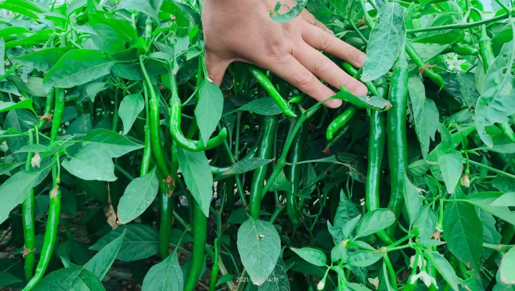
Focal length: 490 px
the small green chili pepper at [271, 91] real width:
10 mm.
